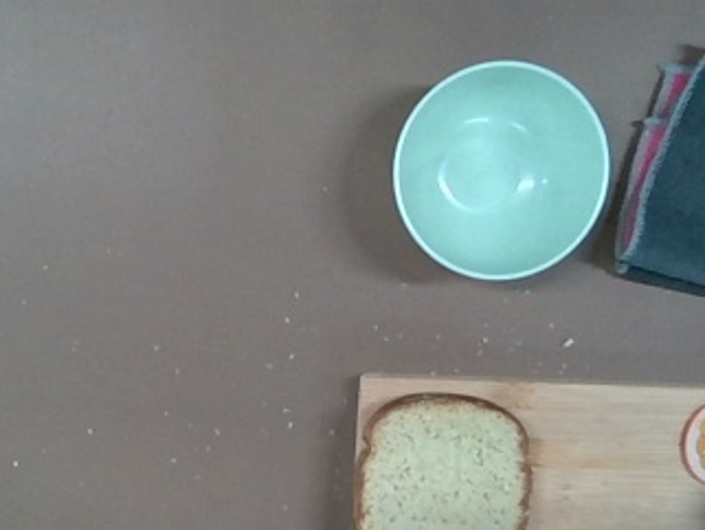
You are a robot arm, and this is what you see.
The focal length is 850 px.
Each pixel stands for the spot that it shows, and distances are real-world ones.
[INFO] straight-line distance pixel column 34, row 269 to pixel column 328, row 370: 8 inches.
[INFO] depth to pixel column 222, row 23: 21 inches.
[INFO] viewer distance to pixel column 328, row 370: 21 inches.
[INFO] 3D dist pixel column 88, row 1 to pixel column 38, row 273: 7 inches.
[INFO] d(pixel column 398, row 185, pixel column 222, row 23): 6 inches.
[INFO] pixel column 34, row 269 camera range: 21 inches.
